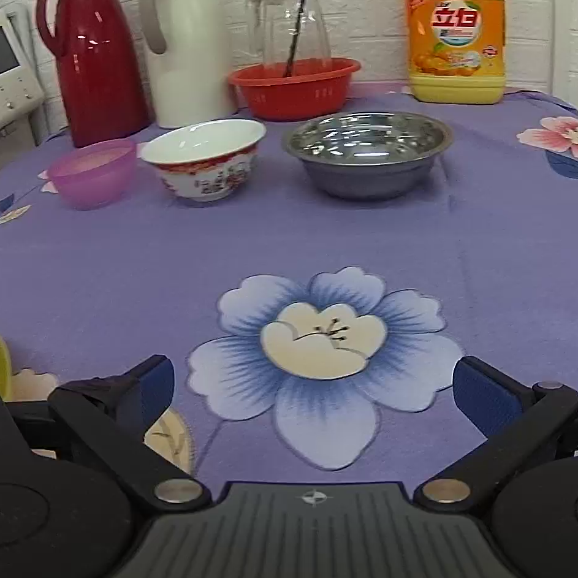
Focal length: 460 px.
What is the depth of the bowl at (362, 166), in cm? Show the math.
Physical span ≈ 10.9 cm
Edges: (294, 156), (437, 156)
Apparent span = 437 - 294 = 143 px
Depth = focal length × physical span / apparent span = 460 × 10.9 / 143 = 35.1 cm
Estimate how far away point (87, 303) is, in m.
0.284
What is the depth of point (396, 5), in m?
0.659
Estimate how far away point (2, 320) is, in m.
0.270
